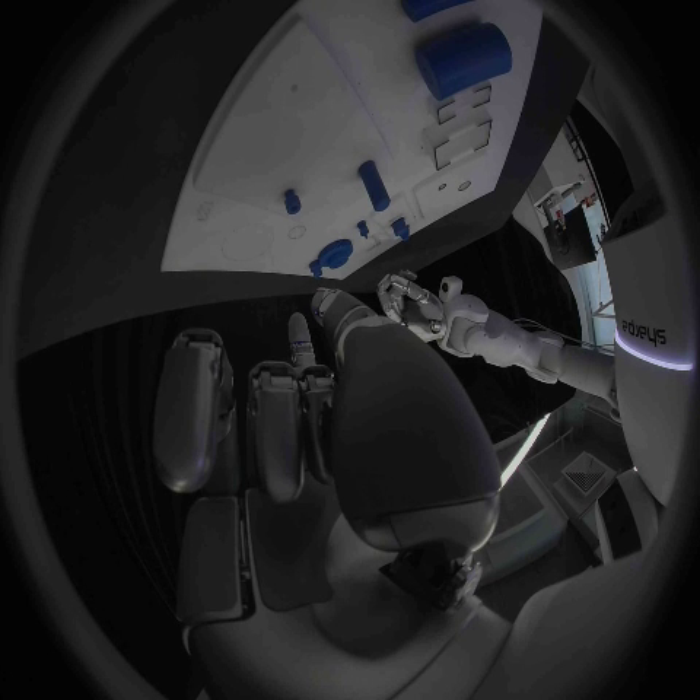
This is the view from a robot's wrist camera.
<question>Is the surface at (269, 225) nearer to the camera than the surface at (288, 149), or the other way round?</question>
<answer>the surface at (288, 149)</answer>
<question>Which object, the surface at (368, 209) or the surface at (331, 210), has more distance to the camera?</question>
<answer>the surface at (368, 209)</answer>
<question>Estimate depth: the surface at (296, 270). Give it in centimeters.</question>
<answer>33 cm</answer>
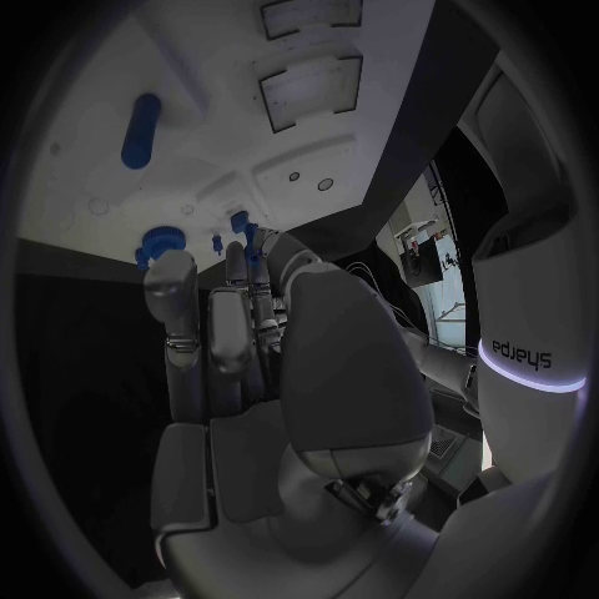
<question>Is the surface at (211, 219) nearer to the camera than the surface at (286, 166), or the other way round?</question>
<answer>the surface at (286, 166)</answer>
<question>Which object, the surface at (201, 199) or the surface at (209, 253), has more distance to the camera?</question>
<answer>the surface at (209, 253)</answer>
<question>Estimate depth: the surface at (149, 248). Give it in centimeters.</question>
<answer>17 cm</answer>
